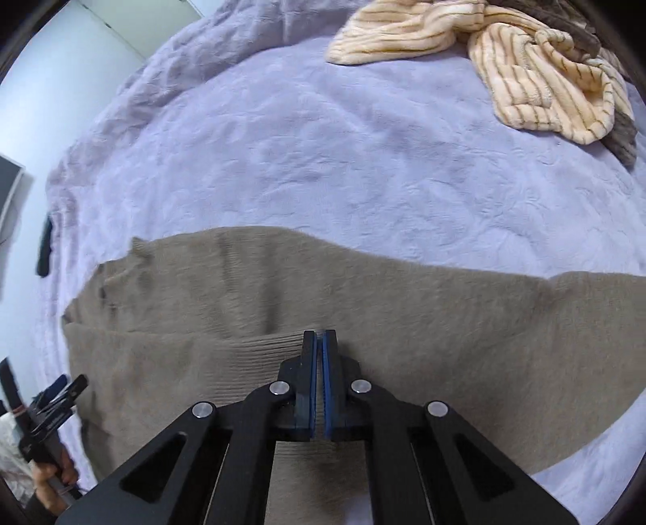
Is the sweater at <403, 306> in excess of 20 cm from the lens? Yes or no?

no

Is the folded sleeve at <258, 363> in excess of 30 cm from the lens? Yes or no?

no

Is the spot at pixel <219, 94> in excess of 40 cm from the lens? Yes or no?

no

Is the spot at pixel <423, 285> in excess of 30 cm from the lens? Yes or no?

no

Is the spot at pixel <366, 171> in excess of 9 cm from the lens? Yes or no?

yes

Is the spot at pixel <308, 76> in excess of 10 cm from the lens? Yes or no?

yes

